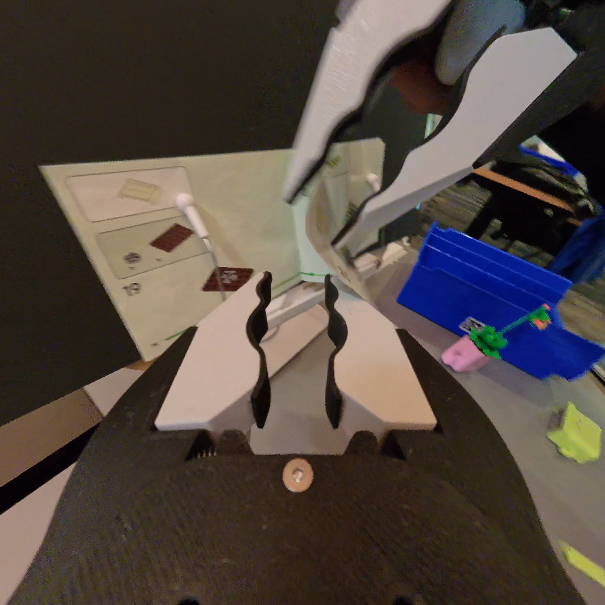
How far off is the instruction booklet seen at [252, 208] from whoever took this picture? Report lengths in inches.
6.8 in.
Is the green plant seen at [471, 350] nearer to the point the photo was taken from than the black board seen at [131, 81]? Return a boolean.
False
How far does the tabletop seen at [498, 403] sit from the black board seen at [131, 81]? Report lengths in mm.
Around 509 mm, point to point.
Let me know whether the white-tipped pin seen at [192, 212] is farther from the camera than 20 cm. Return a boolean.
False
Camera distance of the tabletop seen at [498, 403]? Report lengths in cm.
37.1 cm, roughly.
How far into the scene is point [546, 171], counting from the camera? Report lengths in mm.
1227 mm or so.
